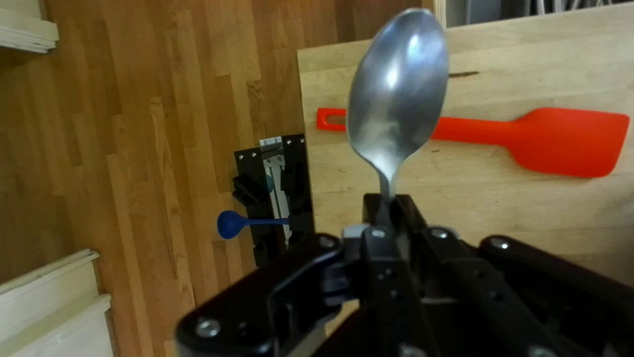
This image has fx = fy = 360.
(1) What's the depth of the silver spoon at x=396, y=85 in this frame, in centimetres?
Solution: The camera is 14 centimetres from the silver spoon at x=396, y=85.
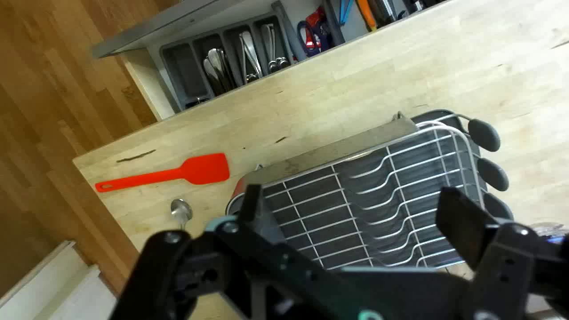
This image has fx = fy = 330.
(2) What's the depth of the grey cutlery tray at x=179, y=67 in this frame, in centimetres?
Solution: The camera is 69 centimetres from the grey cutlery tray at x=179, y=67.
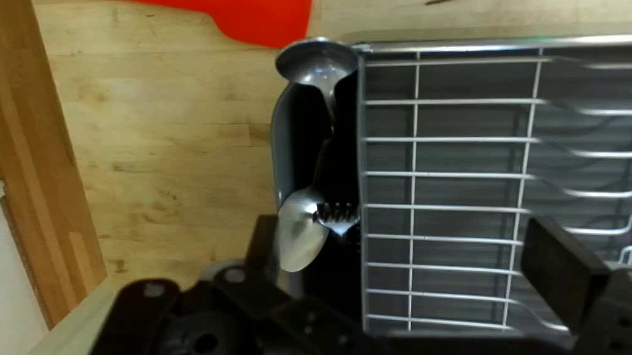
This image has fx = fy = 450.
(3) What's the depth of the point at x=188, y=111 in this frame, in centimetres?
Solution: The camera is 45 centimetres from the point at x=188, y=111.
